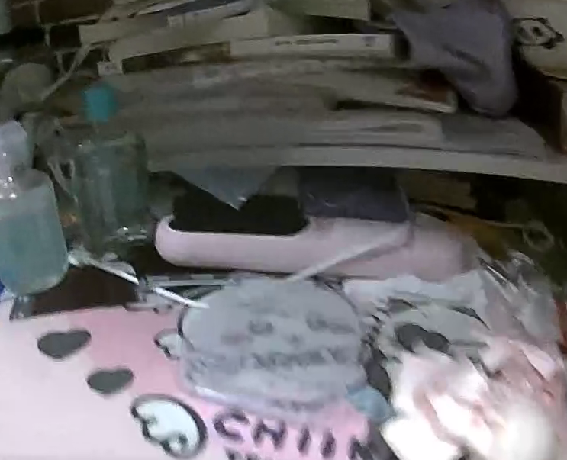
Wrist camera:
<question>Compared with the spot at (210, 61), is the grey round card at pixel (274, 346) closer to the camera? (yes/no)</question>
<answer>Yes.</answer>
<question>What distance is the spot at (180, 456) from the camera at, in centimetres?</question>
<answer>16 cm.</answer>
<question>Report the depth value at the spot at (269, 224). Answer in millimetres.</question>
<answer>279 mm.</answer>
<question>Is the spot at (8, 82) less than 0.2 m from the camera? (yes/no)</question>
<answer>No.</answer>
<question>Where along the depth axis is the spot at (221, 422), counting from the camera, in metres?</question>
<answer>0.18 m.</answer>
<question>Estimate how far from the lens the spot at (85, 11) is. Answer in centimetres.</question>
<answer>63 cm.</answer>
